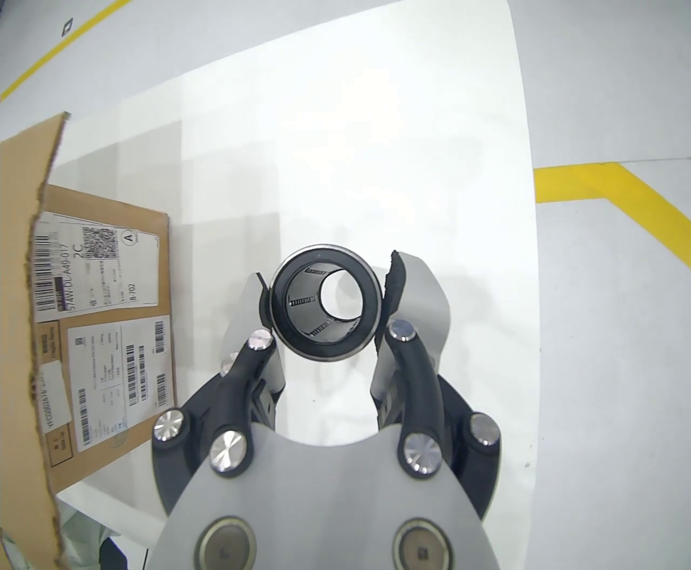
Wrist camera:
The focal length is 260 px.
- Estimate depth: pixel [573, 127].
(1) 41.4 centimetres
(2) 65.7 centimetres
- 2
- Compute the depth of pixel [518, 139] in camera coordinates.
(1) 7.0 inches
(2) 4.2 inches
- 1
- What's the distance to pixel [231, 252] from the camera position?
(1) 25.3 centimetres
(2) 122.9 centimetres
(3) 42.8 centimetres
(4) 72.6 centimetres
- 1
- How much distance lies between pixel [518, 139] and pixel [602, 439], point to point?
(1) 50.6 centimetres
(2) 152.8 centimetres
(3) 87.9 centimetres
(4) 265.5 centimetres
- 3
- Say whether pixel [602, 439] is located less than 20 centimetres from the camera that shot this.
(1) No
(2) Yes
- 1
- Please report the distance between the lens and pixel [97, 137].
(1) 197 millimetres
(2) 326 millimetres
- 2
